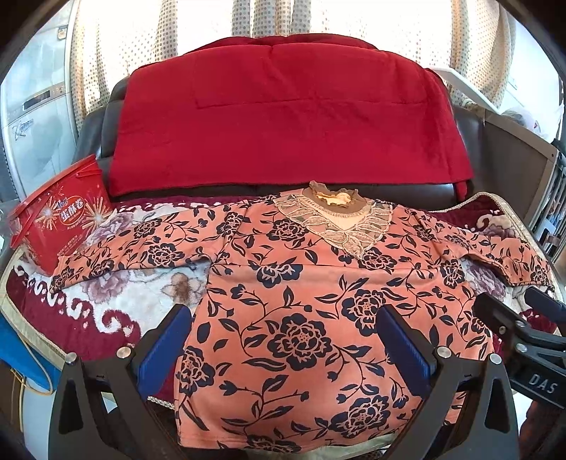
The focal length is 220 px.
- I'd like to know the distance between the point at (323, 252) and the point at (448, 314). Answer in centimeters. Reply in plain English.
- A straight line from the point at (323, 252) to the point at (448, 314) would be 21.3 centimeters long.
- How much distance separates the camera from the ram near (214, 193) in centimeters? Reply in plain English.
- I can't see the ram here.
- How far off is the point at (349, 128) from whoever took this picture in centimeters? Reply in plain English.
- The camera is separated from the point at (349, 128) by 52.0 centimeters.
